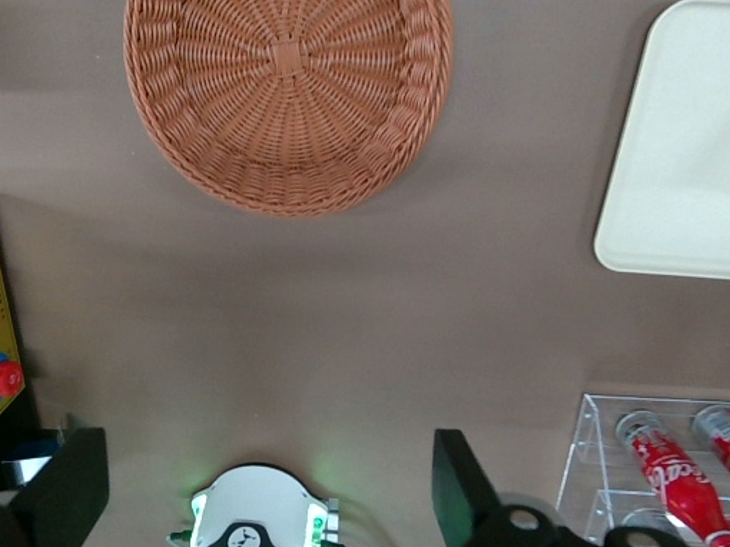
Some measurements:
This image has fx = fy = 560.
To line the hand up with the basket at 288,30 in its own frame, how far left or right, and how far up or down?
1.2 centimetres to the left, 20.5 centimetres up
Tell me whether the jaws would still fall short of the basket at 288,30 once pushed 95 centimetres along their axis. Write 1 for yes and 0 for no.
0
